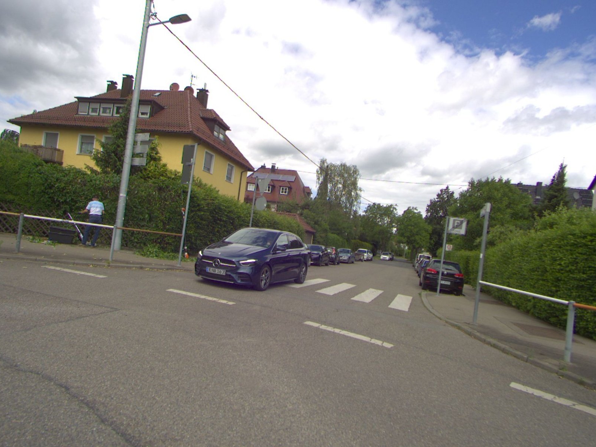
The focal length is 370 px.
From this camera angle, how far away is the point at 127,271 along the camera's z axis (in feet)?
29.2

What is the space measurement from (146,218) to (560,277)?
42.0 ft

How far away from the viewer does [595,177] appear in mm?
21092

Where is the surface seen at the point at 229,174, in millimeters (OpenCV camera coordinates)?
(-5797, -3998, 30831)

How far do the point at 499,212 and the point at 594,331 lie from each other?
32165mm

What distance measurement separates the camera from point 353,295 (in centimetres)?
1098

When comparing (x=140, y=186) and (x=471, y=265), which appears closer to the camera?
(x=140, y=186)

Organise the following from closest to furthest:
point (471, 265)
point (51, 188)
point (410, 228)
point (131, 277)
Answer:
point (131, 277)
point (51, 188)
point (471, 265)
point (410, 228)

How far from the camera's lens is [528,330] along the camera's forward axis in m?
8.66

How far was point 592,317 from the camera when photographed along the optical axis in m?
8.41

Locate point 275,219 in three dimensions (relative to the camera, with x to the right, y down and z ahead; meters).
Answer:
(-1.48, -0.21, 23.87)

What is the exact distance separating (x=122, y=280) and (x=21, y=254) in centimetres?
303

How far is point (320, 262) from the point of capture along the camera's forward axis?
2459 centimetres

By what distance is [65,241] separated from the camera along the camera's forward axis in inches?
450

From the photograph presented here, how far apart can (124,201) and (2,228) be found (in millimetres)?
3760

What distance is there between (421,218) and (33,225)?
2899 inches

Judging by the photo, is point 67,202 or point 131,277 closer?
point 131,277

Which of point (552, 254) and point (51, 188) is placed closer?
point (552, 254)

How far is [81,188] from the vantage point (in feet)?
39.7

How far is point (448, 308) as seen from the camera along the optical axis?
425 inches

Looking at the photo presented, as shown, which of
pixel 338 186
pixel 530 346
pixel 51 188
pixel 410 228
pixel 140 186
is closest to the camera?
pixel 530 346

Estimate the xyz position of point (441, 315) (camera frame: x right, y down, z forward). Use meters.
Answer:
(3.60, 2.24, 9.39)

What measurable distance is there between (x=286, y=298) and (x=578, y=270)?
6903mm
